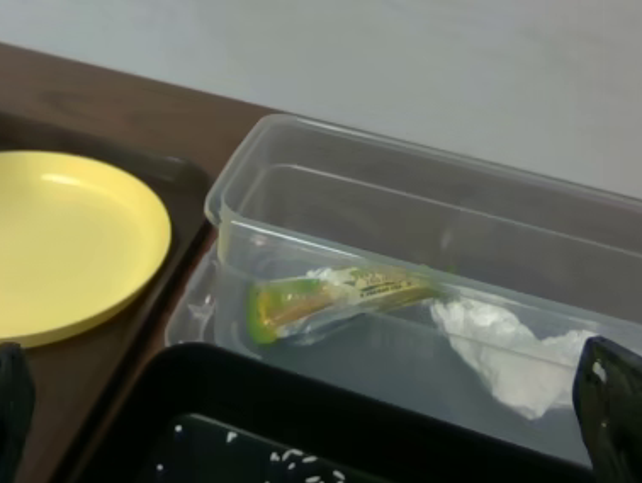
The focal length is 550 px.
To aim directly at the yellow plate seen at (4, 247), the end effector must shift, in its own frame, down.
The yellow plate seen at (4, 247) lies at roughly 34.6 centimetres from the camera.
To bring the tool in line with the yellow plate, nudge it left.
